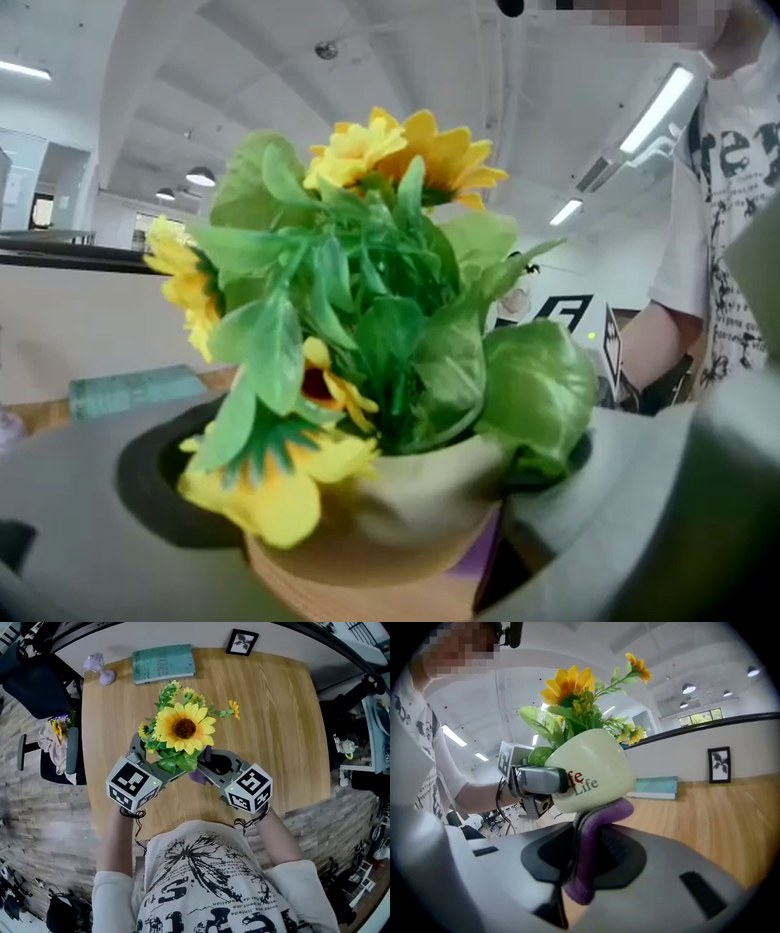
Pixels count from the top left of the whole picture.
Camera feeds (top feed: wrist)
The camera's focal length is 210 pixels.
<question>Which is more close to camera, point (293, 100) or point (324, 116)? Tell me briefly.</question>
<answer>From the camera's viewpoint, the closer of point (293, 100) and point (324, 116) is point (293, 100).</answer>
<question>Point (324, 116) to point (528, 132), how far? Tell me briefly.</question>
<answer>In the real scene, point (324, 116) and point (528, 132) are separated by 10.2 feet, point to point.</answer>
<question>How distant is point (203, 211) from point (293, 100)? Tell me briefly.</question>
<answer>The estimated distance from point (203, 211) to point (293, 100) is 14.1 feet.</answer>
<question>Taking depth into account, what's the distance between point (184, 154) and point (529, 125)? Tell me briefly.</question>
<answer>The distance of point (184, 154) from point (529, 125) is about 20.7 feet.</answer>
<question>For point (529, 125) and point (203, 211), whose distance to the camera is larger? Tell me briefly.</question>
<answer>For point (529, 125) versus point (203, 211), the deeper object is point (203, 211).</answer>
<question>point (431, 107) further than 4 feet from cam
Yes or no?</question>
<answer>yes</answer>
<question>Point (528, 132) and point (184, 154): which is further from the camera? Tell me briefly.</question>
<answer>Comparing point (528, 132) with point (184, 154), the object at greater depth is point (184, 154).</answer>
